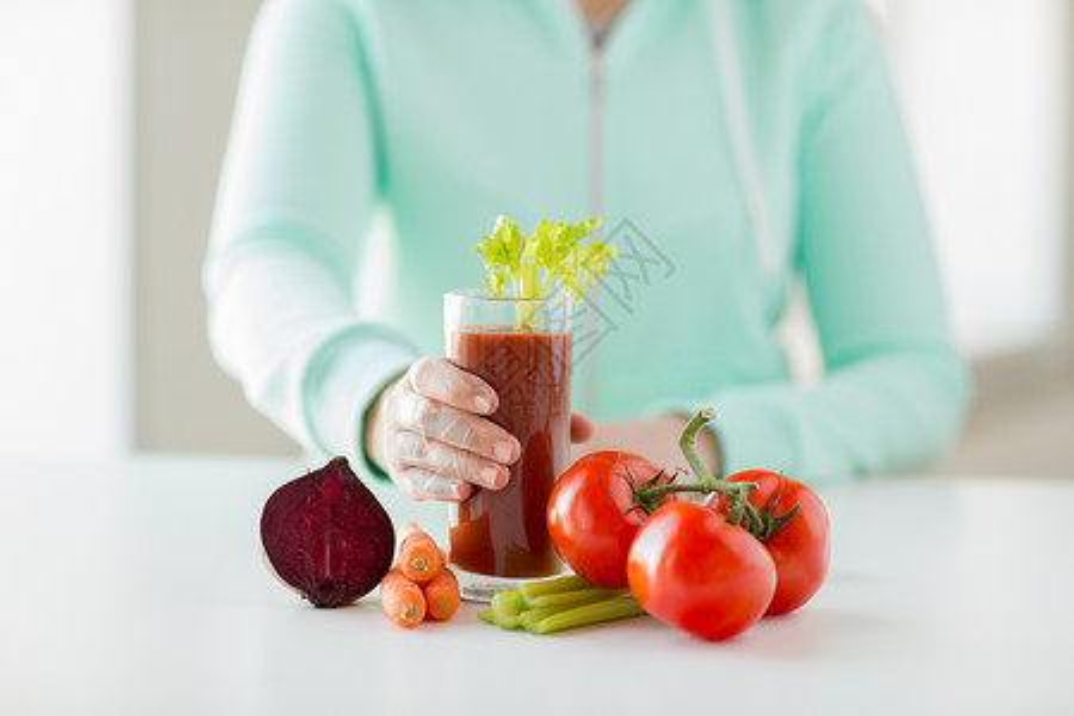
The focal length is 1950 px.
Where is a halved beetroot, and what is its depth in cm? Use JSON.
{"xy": [328, 535], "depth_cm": 96.4}
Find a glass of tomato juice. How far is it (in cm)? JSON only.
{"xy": [523, 414], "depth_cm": 97.6}
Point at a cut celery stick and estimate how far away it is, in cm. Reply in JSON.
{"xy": [578, 616], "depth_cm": 95.1}
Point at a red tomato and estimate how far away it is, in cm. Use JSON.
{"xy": [793, 535], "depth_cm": 95.8}
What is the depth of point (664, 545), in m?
0.905
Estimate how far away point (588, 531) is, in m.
0.944
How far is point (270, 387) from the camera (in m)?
1.294
